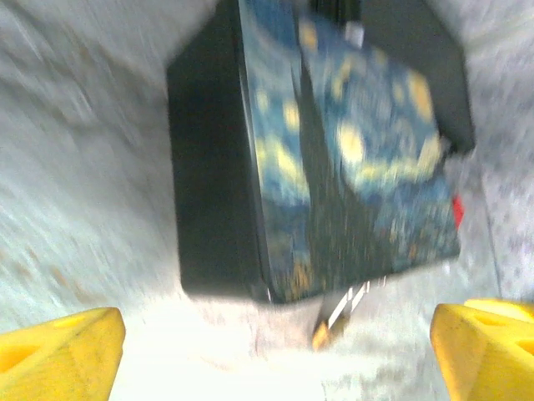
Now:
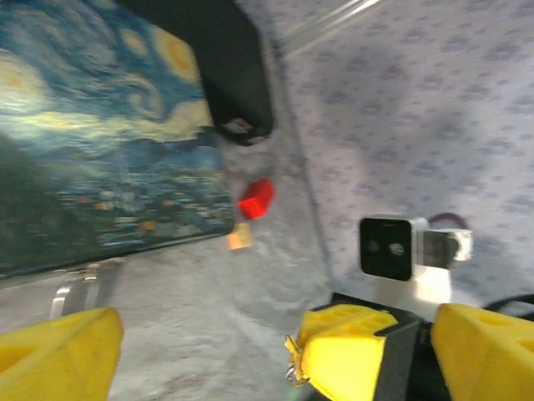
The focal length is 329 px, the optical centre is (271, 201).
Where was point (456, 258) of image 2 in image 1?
out of view
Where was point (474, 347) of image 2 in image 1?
on the gripper
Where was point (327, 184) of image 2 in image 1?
[506, 199]
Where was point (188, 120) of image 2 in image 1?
[429, 155]
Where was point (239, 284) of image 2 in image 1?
[427, 295]
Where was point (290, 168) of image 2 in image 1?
[471, 181]
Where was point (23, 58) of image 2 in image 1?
[354, 126]
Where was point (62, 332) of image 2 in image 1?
on the gripper
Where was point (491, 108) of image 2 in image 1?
out of view
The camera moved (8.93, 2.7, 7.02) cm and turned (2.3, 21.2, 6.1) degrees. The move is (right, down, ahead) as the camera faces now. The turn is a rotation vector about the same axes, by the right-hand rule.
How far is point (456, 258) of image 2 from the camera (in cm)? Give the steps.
In image 1: out of view, so can't triangulate
Estimated depth ~ 21.2 cm
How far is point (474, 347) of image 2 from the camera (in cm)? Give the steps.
In image 1: it moves with the camera, so can't triangulate
Estimated depth ~ 7.5 cm
